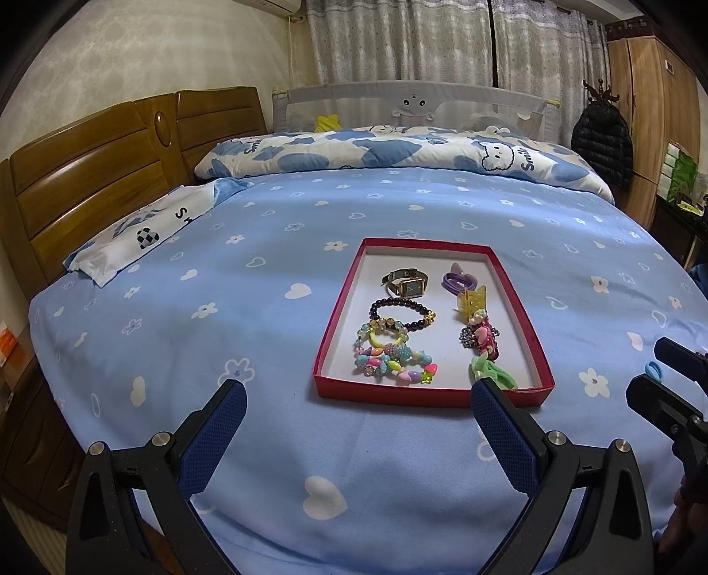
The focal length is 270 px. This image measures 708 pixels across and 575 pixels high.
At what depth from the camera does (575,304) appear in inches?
13.70

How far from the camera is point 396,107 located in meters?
1.38

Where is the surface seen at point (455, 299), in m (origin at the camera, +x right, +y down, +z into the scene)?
(0.141, -0.006, 0.376)

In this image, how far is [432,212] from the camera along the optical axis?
645 mm

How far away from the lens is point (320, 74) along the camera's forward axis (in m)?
1.63

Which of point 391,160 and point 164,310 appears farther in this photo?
point 391,160

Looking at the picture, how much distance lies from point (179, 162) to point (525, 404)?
4.852 feet

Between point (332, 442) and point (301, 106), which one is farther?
point (301, 106)

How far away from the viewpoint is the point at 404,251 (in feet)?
1.60

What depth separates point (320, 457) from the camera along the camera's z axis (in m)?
0.21

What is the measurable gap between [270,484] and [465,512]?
0.550 feet

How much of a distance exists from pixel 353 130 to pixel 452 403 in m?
1.46

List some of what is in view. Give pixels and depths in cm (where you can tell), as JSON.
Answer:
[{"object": "purple hair tie", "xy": [460, 280]}, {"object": "black jacket", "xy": [602, 142]}, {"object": "green hair tie", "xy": [494, 374]}, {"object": "wardrobe", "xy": [650, 111]}, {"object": "red-rimmed tray", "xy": [336, 310], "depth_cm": 33.2}, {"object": "dark bead bracelet", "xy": [401, 310]}]

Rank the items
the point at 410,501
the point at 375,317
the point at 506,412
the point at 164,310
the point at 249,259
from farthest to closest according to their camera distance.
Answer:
the point at 249,259
the point at 164,310
the point at 375,317
the point at 410,501
the point at 506,412

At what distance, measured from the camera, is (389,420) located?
0.23 m

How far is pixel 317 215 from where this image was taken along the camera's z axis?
66.2 cm

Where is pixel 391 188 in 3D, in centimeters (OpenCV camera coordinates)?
(10.7, -36.1, 80.1)

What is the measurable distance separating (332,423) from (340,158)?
1.08 metres
